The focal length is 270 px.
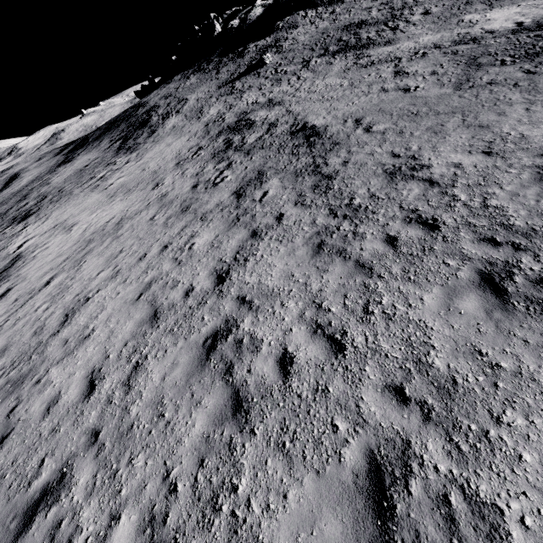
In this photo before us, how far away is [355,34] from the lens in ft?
98.4

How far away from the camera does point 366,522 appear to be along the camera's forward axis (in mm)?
3307

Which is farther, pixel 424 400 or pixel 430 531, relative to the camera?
pixel 424 400

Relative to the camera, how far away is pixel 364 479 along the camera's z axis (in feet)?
11.8

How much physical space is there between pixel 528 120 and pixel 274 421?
12418 mm

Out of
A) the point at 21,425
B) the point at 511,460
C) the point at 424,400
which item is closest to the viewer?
the point at 511,460

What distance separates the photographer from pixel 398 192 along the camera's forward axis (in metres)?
8.51

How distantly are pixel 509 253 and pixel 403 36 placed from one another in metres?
29.4

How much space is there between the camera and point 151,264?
404 inches

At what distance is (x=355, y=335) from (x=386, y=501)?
249cm

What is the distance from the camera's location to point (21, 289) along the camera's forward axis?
12570 millimetres

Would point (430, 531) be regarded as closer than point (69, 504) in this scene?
Yes

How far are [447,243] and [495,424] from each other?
394 centimetres

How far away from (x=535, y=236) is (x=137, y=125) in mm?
50915

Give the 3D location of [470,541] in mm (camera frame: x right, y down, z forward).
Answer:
(2155, 2928, 2941)

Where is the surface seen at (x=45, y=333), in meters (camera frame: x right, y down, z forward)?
(-7.50, 2.07, 9.00)

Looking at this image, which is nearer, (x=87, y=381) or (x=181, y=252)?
(x=87, y=381)

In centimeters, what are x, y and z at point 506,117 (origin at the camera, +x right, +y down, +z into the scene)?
(854, -561, 988)

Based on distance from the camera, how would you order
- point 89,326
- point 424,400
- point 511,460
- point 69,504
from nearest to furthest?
point 511,460, point 424,400, point 69,504, point 89,326

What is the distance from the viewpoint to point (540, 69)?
11.9 m

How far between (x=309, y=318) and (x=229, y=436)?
8.82 ft

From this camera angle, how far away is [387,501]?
11.1 feet

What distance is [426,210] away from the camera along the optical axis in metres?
7.38
